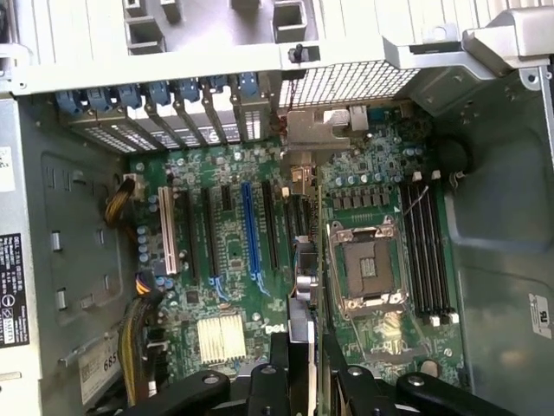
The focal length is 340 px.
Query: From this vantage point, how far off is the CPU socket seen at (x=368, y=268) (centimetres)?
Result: about 35.2 cm
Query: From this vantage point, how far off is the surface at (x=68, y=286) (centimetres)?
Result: about 23.0 cm
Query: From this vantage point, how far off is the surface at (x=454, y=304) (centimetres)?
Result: about 35.5 cm
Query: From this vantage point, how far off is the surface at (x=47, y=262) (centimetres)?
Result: about 20.9 cm
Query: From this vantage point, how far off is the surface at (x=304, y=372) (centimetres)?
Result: about 11.9 cm
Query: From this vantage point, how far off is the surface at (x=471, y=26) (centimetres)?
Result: about 40.0 cm
